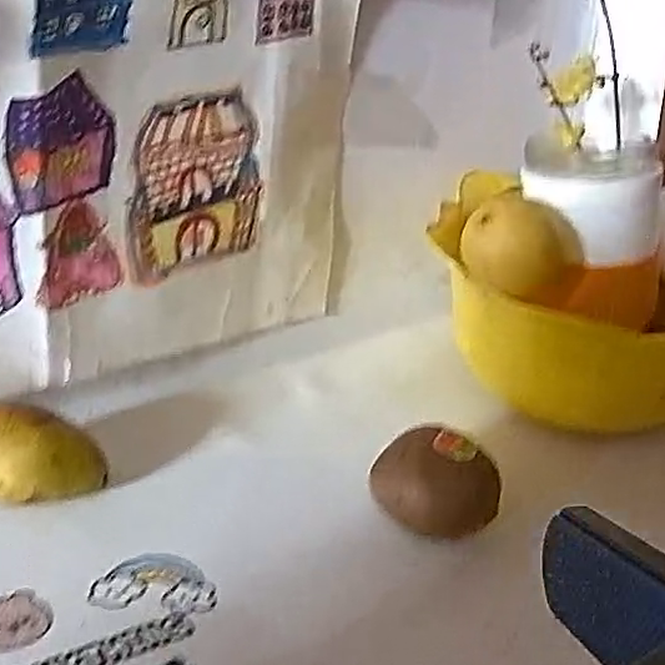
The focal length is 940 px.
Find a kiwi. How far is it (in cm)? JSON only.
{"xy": [434, 480], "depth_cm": 43.5}
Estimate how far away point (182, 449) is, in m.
0.517
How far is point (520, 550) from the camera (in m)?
0.442
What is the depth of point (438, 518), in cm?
43.4
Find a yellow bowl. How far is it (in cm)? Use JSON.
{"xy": [574, 374], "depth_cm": 47.9}
